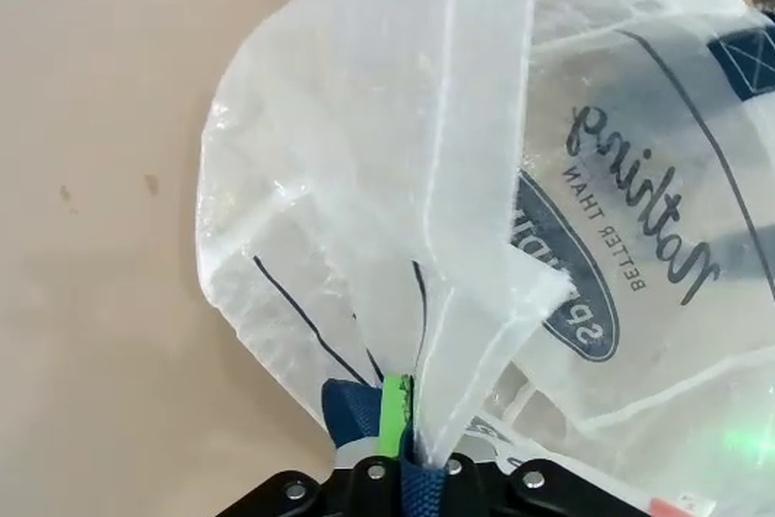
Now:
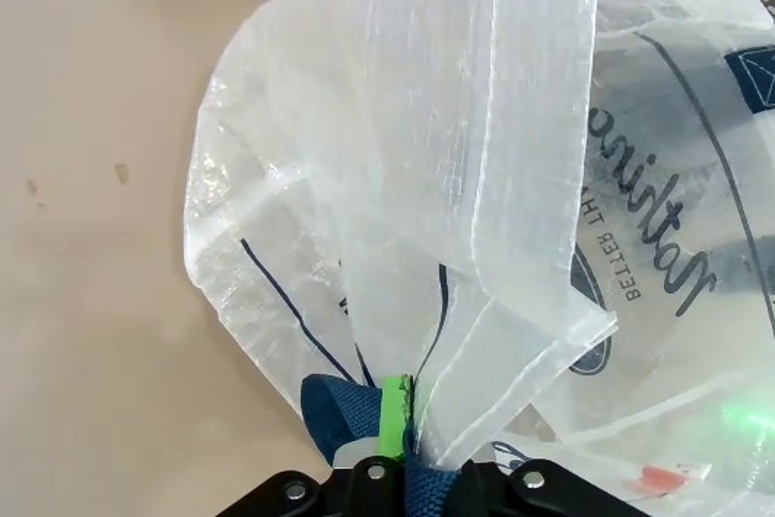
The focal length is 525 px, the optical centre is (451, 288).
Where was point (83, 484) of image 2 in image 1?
[100, 485]
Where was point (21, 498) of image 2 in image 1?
[36, 497]
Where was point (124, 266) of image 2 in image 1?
[150, 275]
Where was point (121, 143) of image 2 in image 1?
[151, 158]
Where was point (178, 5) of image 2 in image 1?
[208, 29]
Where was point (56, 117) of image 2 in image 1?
[88, 130]
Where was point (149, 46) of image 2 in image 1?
[179, 67]
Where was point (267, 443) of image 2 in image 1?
[282, 451]
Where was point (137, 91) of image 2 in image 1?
[168, 109]
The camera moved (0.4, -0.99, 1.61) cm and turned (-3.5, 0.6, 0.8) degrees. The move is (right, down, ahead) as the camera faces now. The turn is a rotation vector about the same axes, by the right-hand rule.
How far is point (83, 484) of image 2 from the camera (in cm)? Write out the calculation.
Match in image 1: (100, 485)
Lens distortion: too large to triangulate
Depth ≈ 25.2 cm
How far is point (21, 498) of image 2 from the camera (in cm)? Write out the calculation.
Match in image 1: (36, 497)
Lens distortion: too large to triangulate
Depth ≈ 23.0 cm
